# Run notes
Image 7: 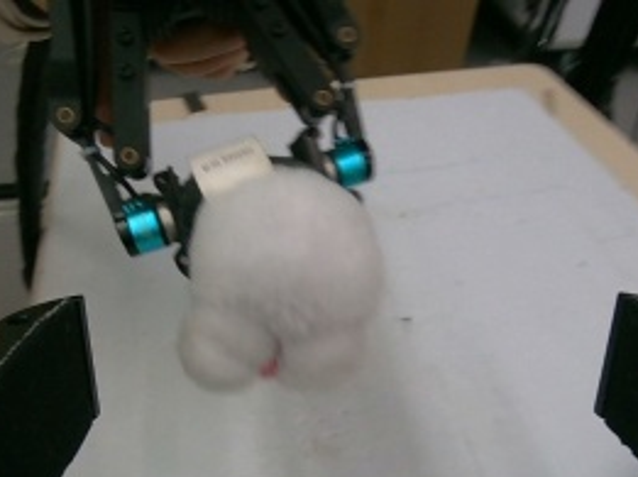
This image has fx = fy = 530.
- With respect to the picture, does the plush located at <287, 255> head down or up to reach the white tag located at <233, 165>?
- Up
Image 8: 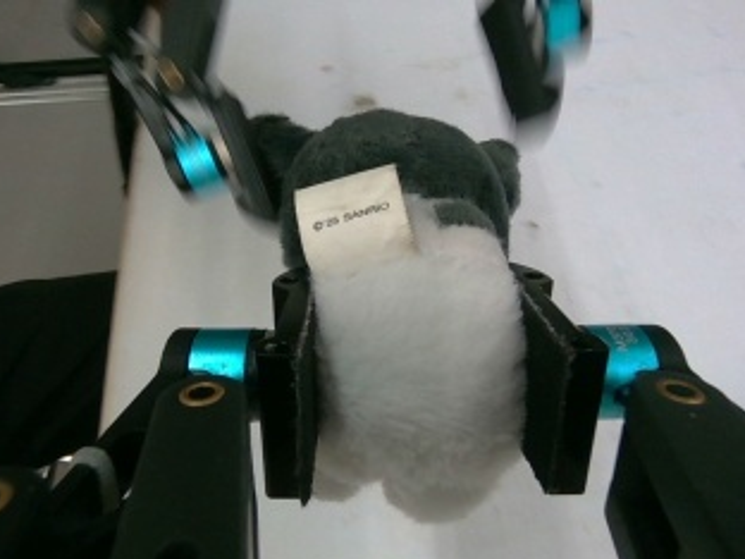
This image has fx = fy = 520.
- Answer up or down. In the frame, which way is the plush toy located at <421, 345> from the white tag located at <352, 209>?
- Down
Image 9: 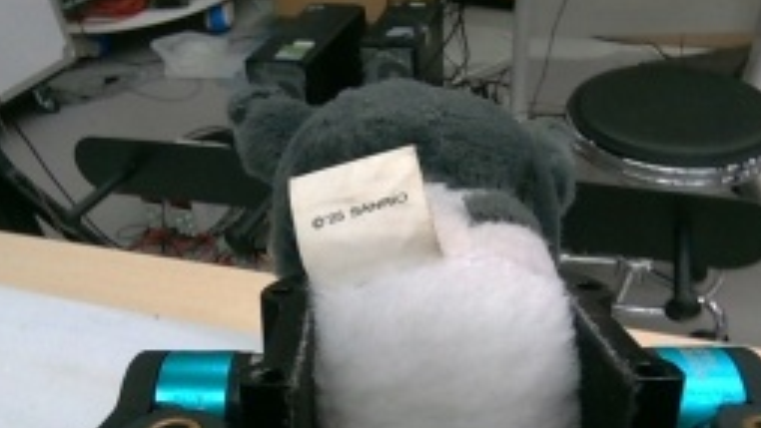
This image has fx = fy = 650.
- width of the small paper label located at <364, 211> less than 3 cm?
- Yes
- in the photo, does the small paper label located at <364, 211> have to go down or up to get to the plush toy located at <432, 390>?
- Down
